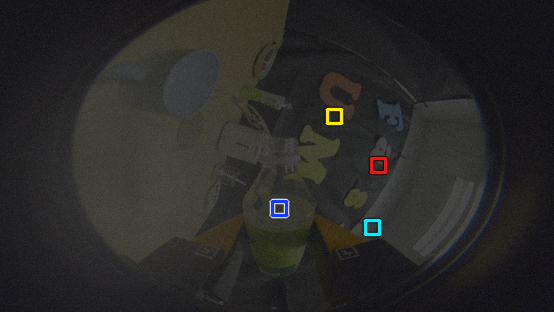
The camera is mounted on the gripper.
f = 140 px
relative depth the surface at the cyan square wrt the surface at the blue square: 1.093 m
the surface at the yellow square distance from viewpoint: 0.761 m
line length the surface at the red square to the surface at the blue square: 1.158 m
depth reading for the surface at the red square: 0.928 m
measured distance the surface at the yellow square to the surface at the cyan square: 1.495 m
